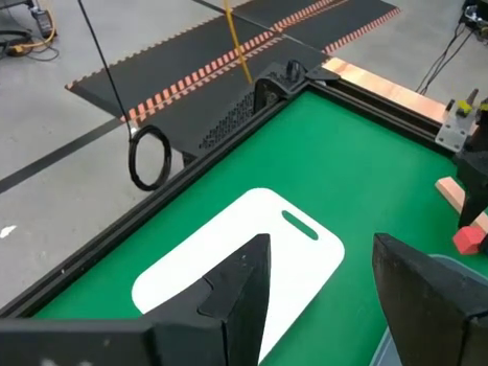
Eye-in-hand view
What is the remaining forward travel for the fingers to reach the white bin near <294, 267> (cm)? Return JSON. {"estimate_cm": 28}
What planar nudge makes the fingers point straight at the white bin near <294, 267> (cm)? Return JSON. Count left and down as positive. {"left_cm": 1, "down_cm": 19}
